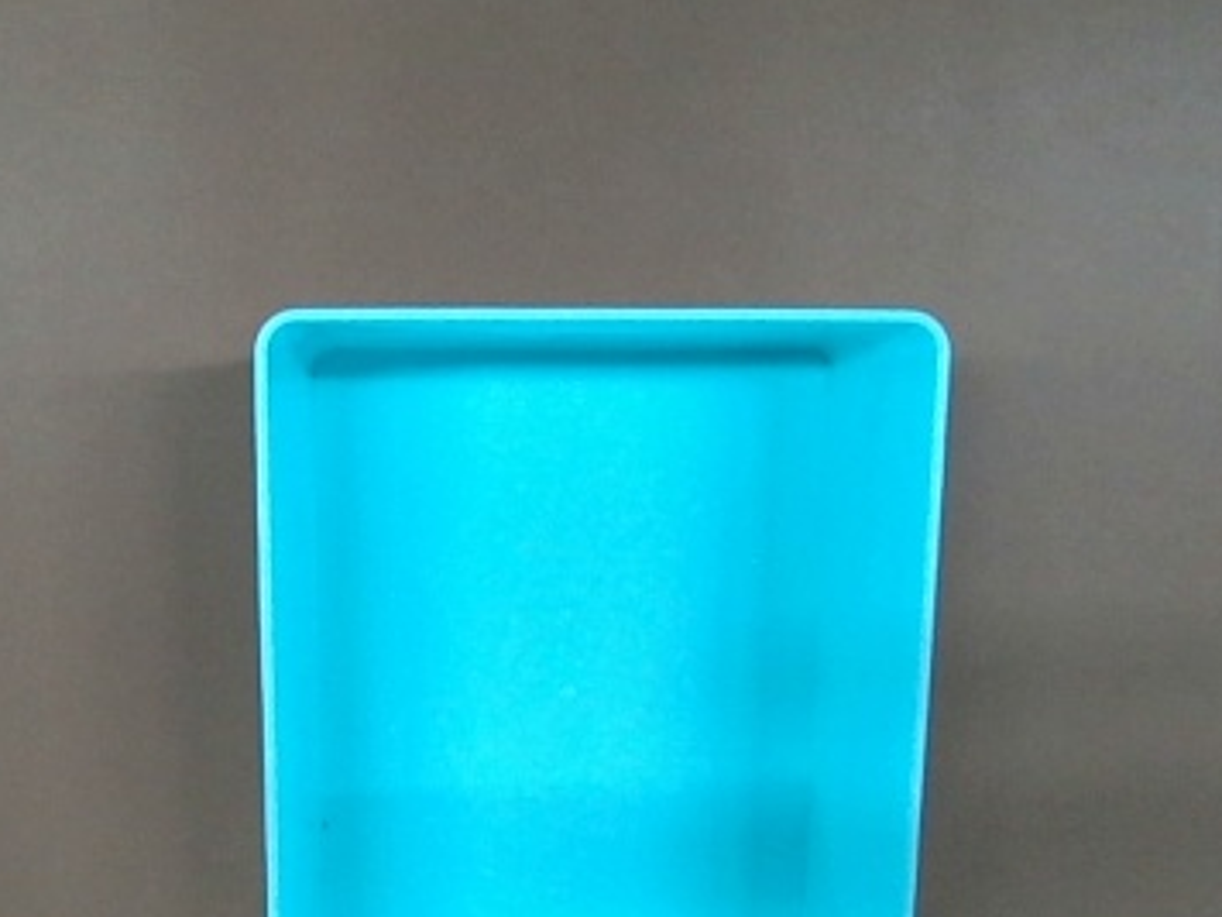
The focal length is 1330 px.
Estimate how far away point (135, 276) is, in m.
0.551
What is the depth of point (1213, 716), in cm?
57.9
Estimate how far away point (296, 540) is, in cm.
52.6
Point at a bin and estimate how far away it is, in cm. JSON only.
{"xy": [595, 736], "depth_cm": 57.9}
